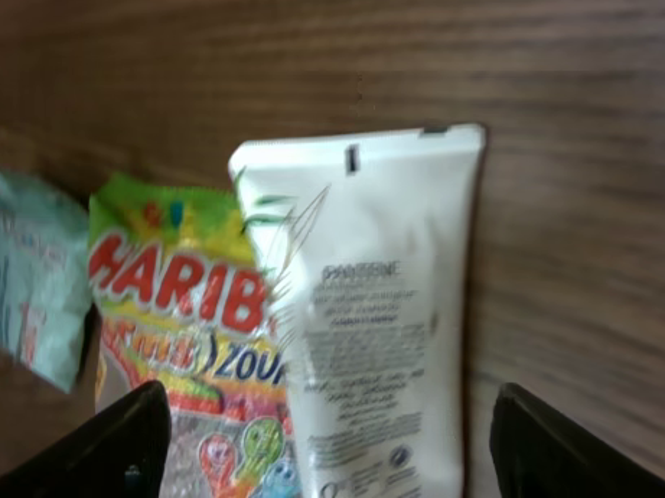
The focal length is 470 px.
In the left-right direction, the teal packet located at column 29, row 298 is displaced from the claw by 6 inches to the left.
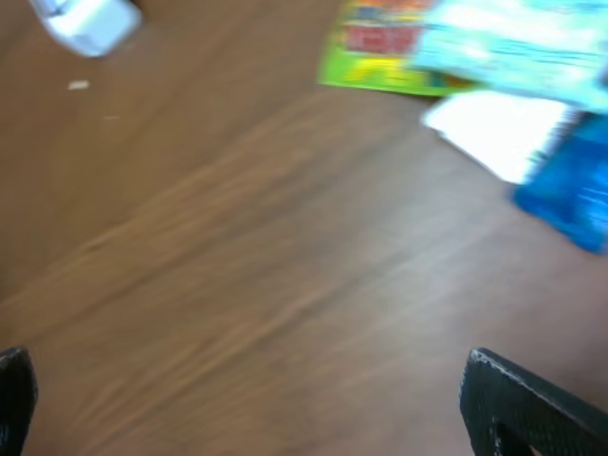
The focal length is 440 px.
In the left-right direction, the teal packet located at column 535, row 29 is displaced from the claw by 7 inches to the right.
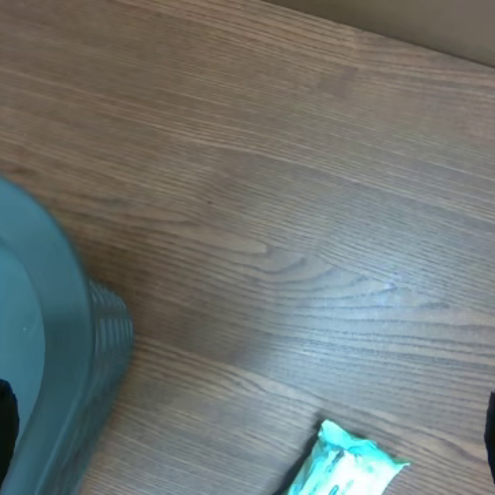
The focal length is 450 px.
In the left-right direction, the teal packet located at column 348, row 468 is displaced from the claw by 4 inches to the right.
